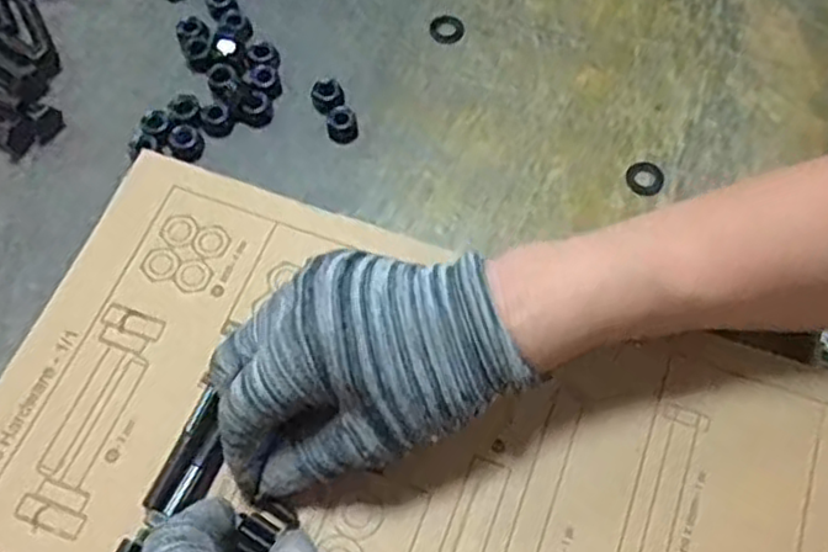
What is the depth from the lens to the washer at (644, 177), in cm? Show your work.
Edges: (624, 179), (664, 179)
Actual size parallel to the image plane ~ 2.0 cm
Apparent size = 664 - 624 = 40 px
Focal length ~ 820 px
Distance = focal length * actual size / apparent size = 820 * 2.0 / 40 = 41.0 cm
